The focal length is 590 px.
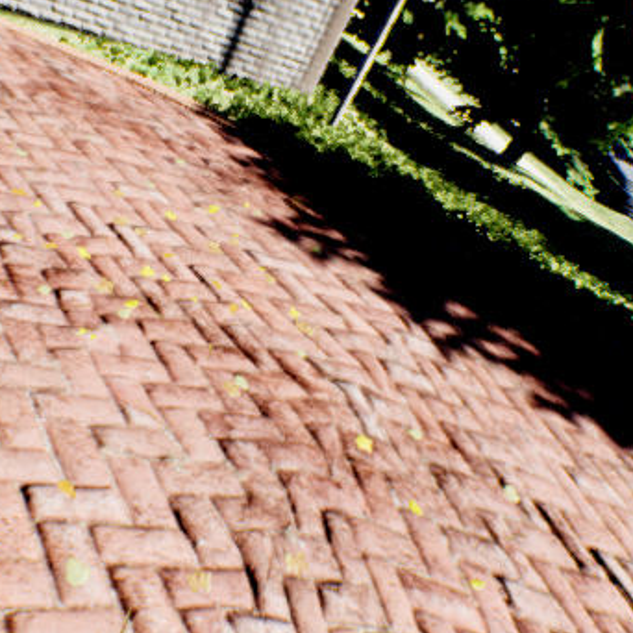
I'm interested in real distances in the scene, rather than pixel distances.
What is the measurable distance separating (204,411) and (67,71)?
433 centimetres

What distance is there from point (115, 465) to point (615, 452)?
362cm

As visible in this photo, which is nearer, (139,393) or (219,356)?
(139,393)

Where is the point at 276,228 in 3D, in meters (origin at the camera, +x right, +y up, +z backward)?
(-0.35, 0.75, -4.90)

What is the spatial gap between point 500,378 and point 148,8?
5.73m

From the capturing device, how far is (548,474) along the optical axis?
415 centimetres

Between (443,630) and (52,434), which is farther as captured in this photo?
(443,630)

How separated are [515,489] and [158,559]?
89.6 inches

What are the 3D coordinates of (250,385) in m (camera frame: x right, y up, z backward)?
(-0.39, -0.38, -3.42)

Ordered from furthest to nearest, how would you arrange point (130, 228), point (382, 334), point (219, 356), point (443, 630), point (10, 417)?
point (382, 334) → point (130, 228) → point (219, 356) → point (443, 630) → point (10, 417)

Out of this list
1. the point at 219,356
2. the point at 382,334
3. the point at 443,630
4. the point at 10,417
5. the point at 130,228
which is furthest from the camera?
the point at 382,334

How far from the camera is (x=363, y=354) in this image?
4121 mm

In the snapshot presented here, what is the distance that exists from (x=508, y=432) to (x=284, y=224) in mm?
2256

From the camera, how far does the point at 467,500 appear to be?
3.61m

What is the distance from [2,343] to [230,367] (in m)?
1.25

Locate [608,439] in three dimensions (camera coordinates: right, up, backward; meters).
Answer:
(2.04, -0.84, -4.81)

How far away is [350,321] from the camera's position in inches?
171

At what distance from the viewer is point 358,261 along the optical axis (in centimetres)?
506

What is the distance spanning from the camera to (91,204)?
4.03 metres

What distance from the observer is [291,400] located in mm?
3484

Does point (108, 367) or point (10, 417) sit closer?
point (10, 417)

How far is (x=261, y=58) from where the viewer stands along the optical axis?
7.62m

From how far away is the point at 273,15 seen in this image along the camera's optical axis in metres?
7.25
